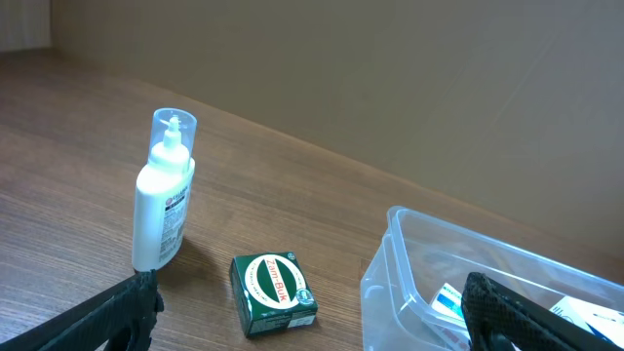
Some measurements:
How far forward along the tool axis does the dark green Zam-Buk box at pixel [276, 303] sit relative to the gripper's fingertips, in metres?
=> About 0.116 m.
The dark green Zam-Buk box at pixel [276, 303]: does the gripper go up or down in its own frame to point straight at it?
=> Down.
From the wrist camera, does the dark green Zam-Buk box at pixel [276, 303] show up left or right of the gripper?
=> Left.
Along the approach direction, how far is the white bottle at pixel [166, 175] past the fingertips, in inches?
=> About 5.3 in.
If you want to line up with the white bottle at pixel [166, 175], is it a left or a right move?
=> Left.
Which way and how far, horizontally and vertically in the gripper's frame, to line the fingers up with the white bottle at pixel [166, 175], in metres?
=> Left: 0.106 m and down: 0.029 m.
